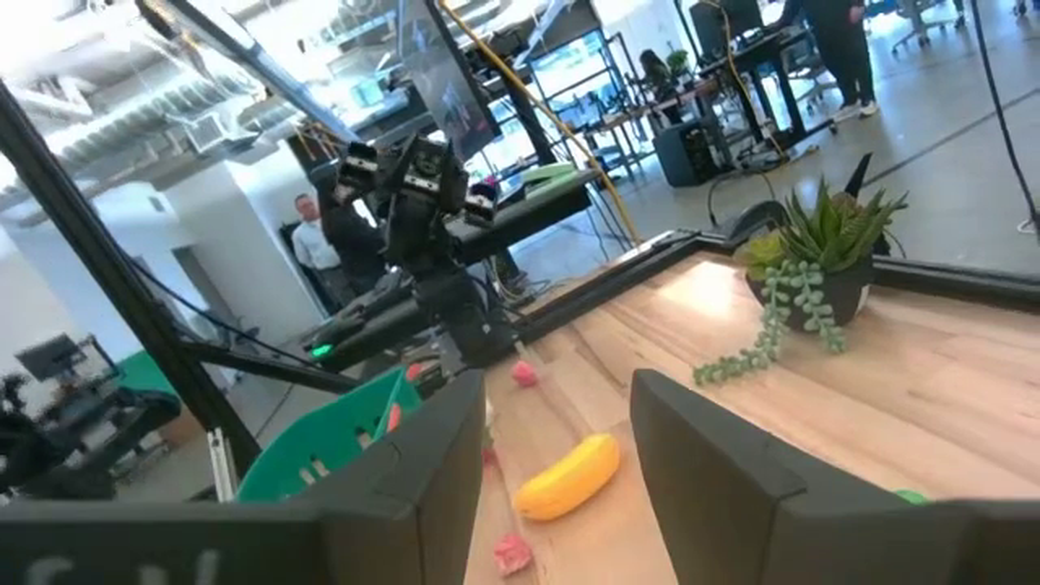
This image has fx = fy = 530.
Q1. Actual length of the banana, please. A rough figure will do.
A1. 89 mm.

Q2. Would the banana make it through a 50 mm-wide passage?
A2. Yes.

Q3. What's the range from the camera to the banana? A rough figure will do.
A3. 387 mm.

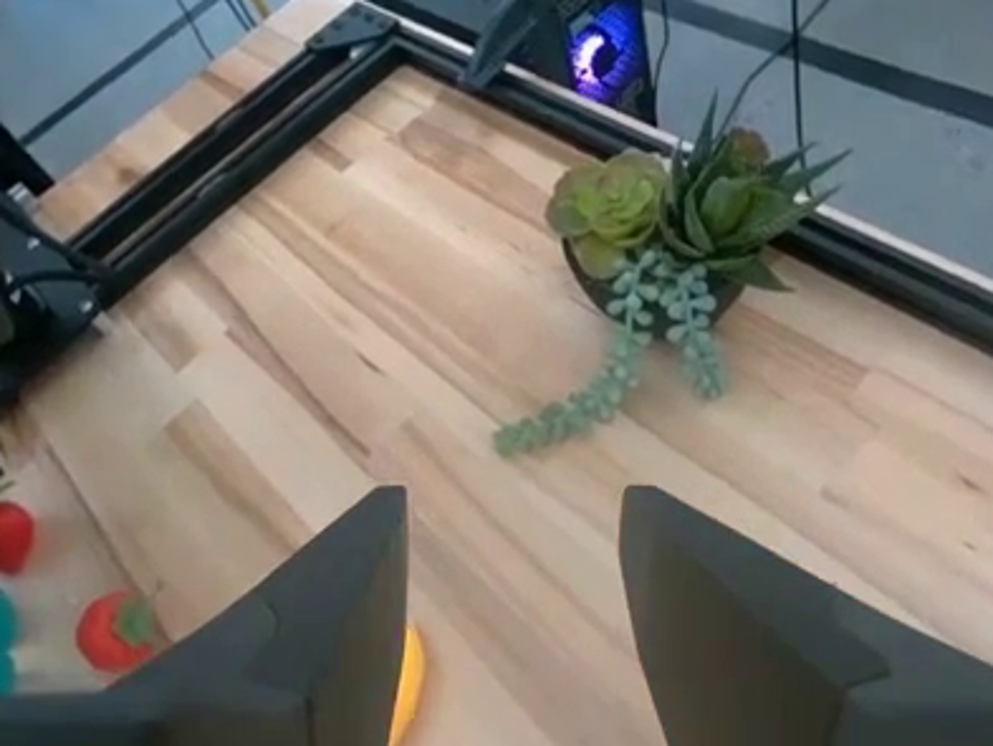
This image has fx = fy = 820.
Q4. Would the leafy plant at column 610, row 190 make it through a 29 mm-wide passage?
A4. No.

Q5. What's the range from the camera to the leafy plant at column 610, row 190? A rough figure will do.
A5. 415 mm.

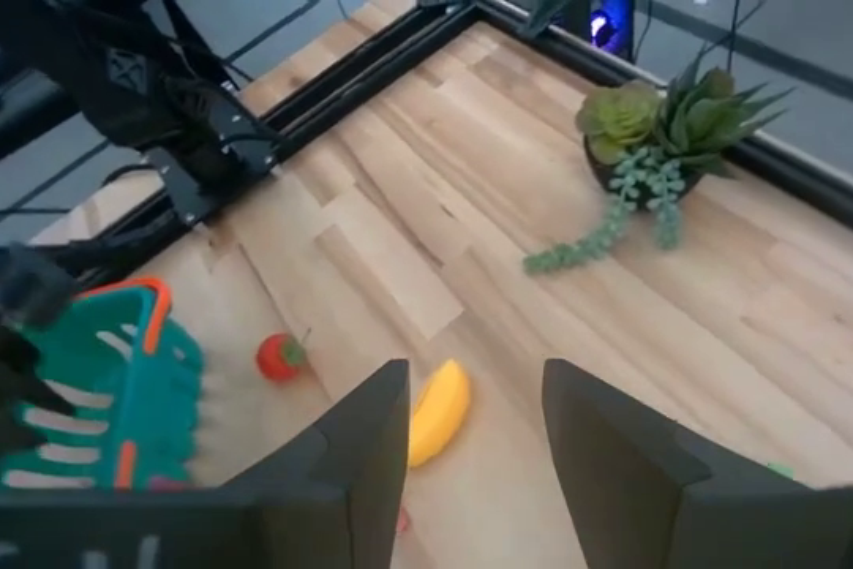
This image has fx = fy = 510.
Q6. What's the range from the camera to the banana? A rough figure will do.
A6. 368 mm.

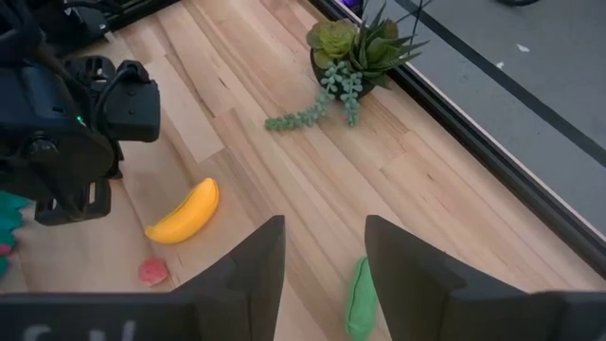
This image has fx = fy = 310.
Q7. What's the range from the camera to the leafy plant at column 331, row 34? A rough figure will do.
A7. 379 mm.

